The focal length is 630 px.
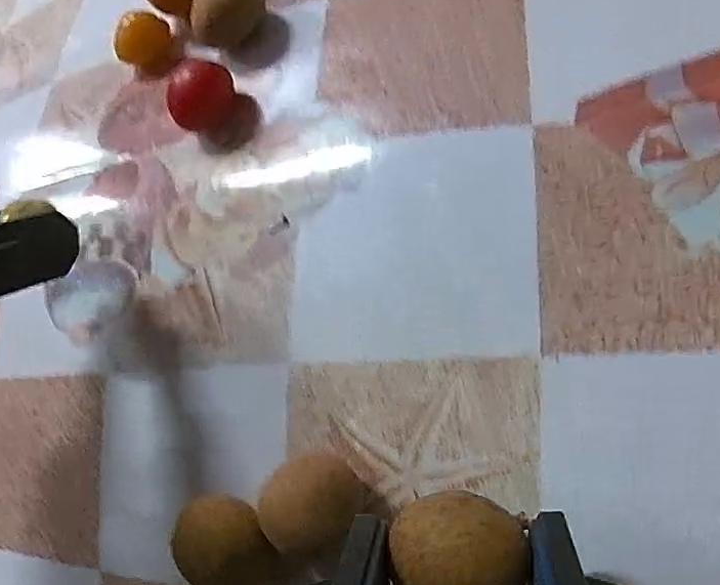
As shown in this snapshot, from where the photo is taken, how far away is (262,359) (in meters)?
0.172

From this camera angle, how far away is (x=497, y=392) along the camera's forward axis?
5.84 inches

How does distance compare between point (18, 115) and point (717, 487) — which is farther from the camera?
point (18, 115)

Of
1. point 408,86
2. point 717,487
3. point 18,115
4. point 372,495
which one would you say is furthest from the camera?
point 18,115

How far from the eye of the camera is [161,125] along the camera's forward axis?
213 millimetres

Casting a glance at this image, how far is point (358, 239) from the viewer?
0.172 metres

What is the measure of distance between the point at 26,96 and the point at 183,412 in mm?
182

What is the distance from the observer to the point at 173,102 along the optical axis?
19.1cm

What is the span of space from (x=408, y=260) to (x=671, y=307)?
0.068 meters

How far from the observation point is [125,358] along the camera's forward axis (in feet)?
0.622

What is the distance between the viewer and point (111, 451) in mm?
182

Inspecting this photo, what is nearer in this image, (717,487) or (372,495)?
(717,487)

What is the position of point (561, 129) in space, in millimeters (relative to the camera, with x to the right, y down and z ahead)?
(53, -45, 162)

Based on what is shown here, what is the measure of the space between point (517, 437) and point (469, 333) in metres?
0.029

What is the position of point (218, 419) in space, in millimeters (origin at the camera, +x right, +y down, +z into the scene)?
(-40, 35, 172)

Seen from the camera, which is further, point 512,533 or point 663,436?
point 663,436

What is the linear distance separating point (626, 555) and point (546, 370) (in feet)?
0.159

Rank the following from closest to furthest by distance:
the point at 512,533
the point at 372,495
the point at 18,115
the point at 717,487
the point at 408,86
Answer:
the point at 512,533
the point at 717,487
the point at 372,495
the point at 408,86
the point at 18,115

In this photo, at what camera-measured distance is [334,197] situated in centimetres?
17.9

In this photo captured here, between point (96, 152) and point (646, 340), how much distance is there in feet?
0.652

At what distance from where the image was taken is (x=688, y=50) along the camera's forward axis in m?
0.157

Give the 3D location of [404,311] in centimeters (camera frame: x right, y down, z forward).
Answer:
(1.1, 0.5, 16.2)
